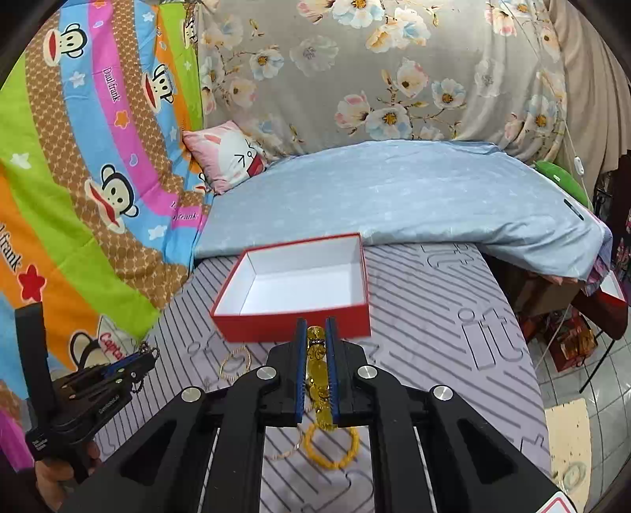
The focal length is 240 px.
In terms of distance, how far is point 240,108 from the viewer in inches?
40.35

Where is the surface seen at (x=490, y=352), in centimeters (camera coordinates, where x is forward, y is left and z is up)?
(24.5, -22.6, -11.4)

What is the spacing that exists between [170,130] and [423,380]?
1.074 meters

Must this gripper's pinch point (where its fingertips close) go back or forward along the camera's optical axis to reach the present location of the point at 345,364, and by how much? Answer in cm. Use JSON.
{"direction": "back", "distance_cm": 4.6}

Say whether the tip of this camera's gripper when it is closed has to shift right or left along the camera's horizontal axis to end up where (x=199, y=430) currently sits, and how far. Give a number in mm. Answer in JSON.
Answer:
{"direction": "left", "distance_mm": 35}

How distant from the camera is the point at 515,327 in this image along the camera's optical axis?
0.262 m

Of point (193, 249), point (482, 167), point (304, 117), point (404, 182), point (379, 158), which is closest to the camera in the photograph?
point (193, 249)

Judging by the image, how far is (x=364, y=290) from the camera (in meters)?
0.316

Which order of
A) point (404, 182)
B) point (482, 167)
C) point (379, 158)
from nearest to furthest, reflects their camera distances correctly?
1. point (404, 182)
2. point (482, 167)
3. point (379, 158)

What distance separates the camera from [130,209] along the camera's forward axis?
546 mm

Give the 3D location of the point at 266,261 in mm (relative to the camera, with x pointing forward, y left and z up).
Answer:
(492, 104, 9)

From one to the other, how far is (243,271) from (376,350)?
284 mm

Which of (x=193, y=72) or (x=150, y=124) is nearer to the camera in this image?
(x=150, y=124)

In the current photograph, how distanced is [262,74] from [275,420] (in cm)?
127.8

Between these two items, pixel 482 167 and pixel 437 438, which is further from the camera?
pixel 482 167

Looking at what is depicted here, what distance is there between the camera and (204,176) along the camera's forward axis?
96.7 cm

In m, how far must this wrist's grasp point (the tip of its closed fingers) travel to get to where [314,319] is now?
0.187

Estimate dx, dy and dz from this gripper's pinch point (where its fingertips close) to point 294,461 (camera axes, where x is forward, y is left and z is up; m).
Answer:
(0.076, 0.026, -0.179)

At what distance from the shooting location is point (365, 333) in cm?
32.4

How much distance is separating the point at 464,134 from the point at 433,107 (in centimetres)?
20.1

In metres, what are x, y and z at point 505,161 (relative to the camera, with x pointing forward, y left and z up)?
(0.768, -0.834, 0.462)

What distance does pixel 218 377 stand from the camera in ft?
1.034

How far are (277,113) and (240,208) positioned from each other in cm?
62.8

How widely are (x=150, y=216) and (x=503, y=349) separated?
89.2cm

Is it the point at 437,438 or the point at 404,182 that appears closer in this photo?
the point at 437,438

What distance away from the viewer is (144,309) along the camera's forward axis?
1.521 feet

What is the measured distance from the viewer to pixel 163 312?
0.473m
